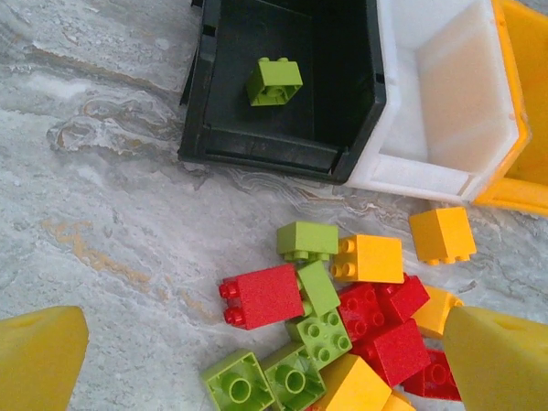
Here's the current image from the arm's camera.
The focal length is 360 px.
Q: As a diptych made by cutting this image in two, which panel shows the part of the white bin at (445, 131), left or right? Format: JSON
A: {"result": "right"}
Q: If a box is put right beside the orange-yellow brick at (431, 317) on its left-hand side in the picture, is it horizontally closer to the small red plastic brick at (262, 297) than the orange-yellow brick at (431, 317) is? Format: JSON
A: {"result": "yes"}
Q: From the camera's view, the space between the orange-yellow brick at (431, 317) and the small red plastic brick at (262, 297) lies on which side of the orange-yellow brick at (431, 317), right or left? Format: JSON
A: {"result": "left"}
